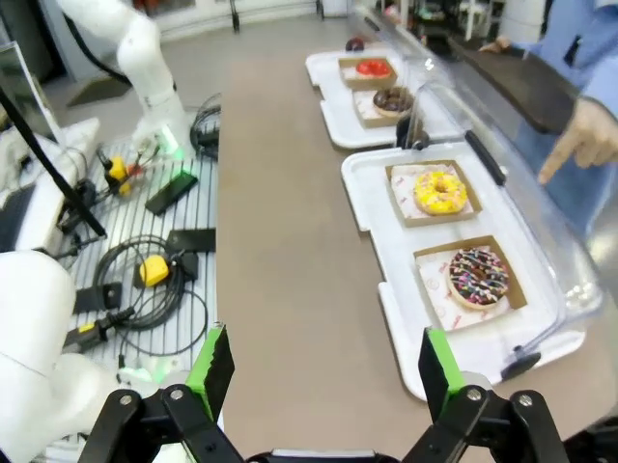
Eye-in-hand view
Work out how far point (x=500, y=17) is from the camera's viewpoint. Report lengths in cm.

Roughly 260.1 centimeters.

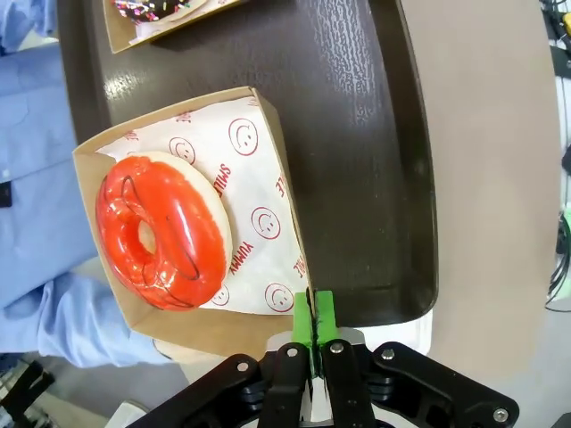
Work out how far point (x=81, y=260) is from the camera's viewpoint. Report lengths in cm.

Roughly 48.9 centimeters.

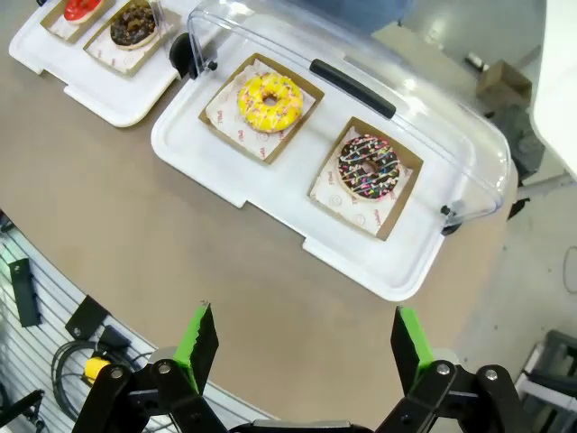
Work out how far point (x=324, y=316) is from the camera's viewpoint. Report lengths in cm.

Roughly 46.4 centimeters.

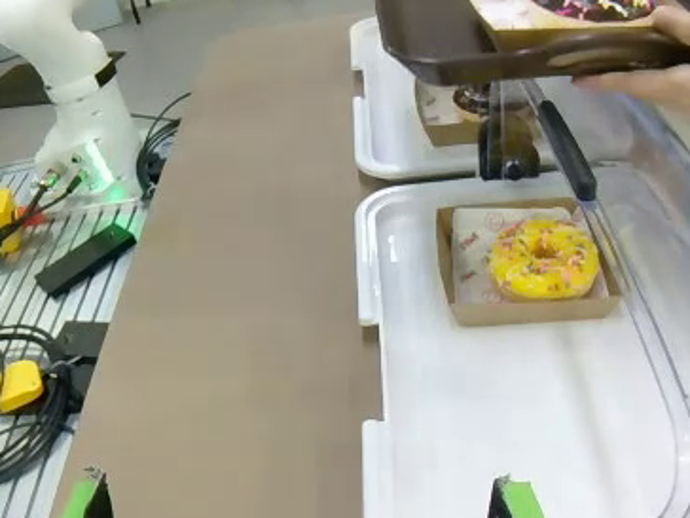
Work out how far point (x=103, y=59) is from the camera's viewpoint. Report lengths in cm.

Roughly 99.5 centimeters.

